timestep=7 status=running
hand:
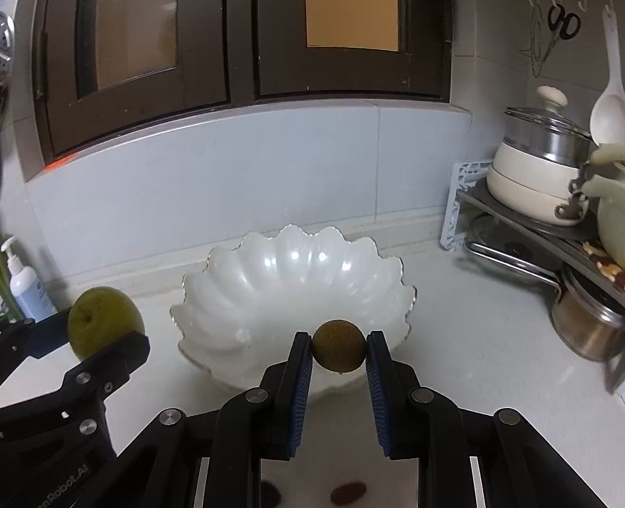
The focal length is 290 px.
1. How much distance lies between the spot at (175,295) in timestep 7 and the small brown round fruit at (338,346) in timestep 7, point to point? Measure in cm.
approximately 40.8 centimeters
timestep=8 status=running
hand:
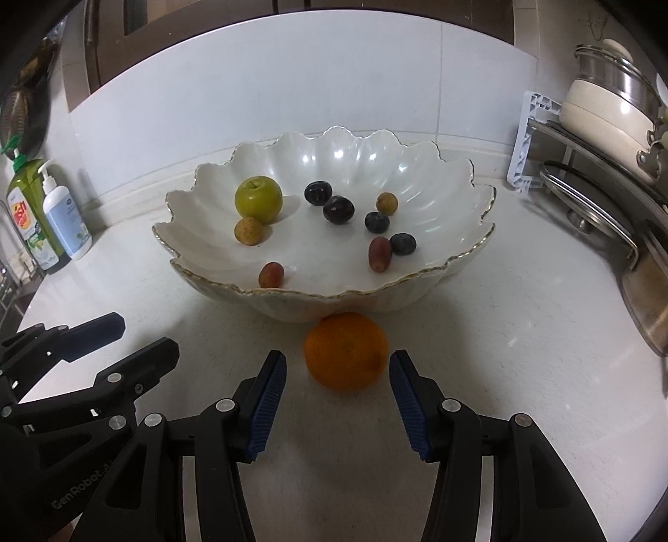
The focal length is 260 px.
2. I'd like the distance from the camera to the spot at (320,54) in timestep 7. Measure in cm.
approximately 38.8 centimeters
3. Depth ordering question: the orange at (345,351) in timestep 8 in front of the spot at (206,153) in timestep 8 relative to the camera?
yes
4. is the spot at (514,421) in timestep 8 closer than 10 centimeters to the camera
yes
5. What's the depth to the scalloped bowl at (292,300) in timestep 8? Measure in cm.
approximately 10.9 centimeters
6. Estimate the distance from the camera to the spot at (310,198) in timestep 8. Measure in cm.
approximately 25.9 centimeters
